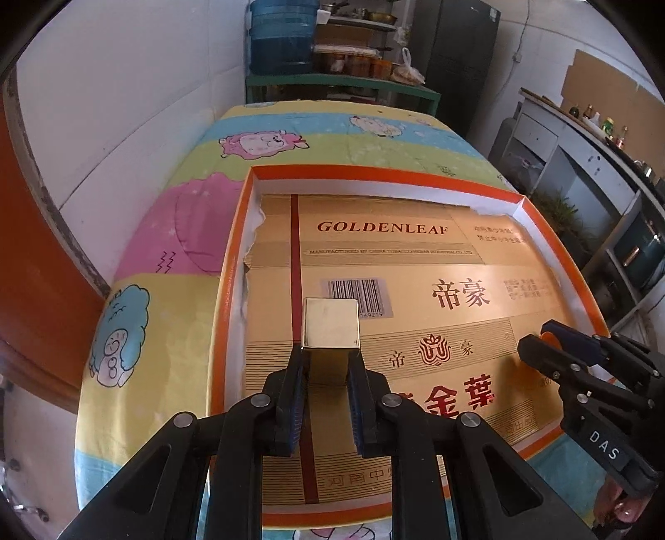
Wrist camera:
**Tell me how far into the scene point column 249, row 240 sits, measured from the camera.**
about 176 mm

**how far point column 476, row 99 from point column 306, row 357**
about 2528 mm

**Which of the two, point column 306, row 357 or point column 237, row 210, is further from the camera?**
point column 237, row 210

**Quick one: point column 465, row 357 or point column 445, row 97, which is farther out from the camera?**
point column 445, row 97

